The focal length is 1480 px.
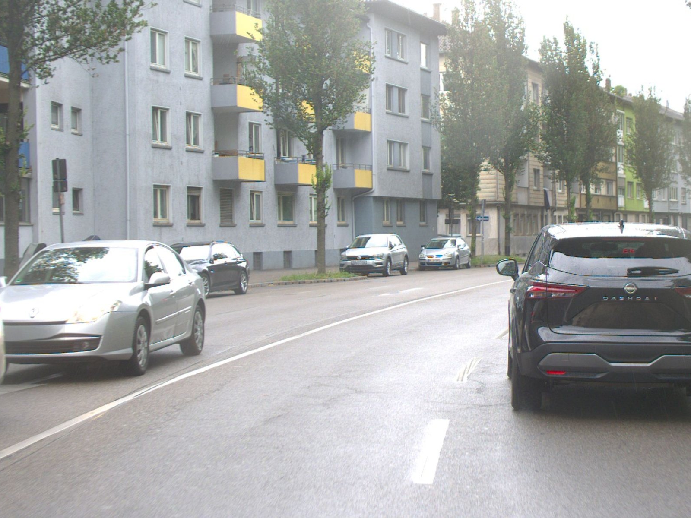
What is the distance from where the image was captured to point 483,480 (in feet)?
30.7

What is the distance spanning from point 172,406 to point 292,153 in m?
52.0

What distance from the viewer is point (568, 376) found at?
11.3 m

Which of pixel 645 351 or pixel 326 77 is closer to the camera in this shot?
pixel 645 351

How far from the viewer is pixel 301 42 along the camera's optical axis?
51.1m

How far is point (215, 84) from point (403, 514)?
157 ft

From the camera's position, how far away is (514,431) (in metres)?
11.6

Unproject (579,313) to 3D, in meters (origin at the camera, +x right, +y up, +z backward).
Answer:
(1.80, -0.42, -11.37)

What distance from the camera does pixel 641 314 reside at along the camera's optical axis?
11.2 meters

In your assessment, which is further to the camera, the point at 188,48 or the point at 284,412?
the point at 188,48

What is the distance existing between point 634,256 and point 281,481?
3575 millimetres

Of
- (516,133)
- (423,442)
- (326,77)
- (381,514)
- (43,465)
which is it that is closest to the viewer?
(381,514)

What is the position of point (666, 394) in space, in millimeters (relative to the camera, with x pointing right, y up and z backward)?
(2432, -1018, -11199)

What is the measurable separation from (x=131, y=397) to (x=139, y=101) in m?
37.3

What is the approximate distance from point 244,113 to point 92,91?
10194 millimetres

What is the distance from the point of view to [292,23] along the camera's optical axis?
168 feet

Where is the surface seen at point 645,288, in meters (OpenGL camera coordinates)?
(2.27, -0.22, -11.21)

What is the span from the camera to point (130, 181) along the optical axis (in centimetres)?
5051

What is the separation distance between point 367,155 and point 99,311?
5564cm

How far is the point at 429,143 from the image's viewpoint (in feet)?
248

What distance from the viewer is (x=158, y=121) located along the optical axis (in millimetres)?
50846

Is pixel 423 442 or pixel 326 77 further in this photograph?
pixel 326 77

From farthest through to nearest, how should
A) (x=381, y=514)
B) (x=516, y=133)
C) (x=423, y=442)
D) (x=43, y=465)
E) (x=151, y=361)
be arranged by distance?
(x=516, y=133)
(x=151, y=361)
(x=423, y=442)
(x=43, y=465)
(x=381, y=514)
